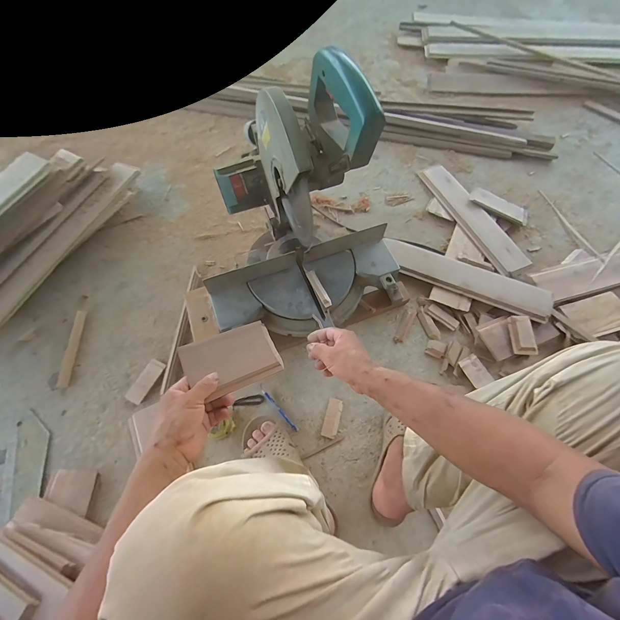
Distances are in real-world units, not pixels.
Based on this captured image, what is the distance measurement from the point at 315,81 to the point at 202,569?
1.967ft

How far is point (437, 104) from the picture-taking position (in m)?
1.155

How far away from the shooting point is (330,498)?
627mm

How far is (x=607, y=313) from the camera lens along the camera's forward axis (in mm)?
769

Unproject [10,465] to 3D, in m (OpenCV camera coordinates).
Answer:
(-0.632, 0.327, 0.635)

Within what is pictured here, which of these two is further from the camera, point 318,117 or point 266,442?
point 266,442

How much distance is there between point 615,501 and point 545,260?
2.708ft

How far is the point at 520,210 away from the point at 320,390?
0.829 m

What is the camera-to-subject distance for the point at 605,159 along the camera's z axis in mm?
1063

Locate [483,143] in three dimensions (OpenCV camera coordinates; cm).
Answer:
(61.3, -59.0, 106.7)

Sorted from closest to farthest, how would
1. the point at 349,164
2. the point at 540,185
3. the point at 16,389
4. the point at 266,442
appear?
1. the point at 349,164
2. the point at 266,442
3. the point at 16,389
4. the point at 540,185

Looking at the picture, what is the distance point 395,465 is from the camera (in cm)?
57.2

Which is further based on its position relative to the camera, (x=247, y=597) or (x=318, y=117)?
(x=318, y=117)

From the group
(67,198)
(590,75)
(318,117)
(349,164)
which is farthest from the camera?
(590,75)

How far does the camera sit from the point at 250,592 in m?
0.189

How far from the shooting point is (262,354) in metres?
0.513

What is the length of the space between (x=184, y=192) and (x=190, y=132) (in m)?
0.299

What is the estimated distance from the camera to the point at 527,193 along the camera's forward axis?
98.6cm

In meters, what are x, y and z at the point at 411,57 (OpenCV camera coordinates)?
(0.448, -1.118, 1.332)

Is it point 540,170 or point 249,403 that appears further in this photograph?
point 540,170

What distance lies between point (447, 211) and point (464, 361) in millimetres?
471

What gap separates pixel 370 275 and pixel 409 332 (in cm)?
19.1

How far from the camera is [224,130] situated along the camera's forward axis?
3.549 feet
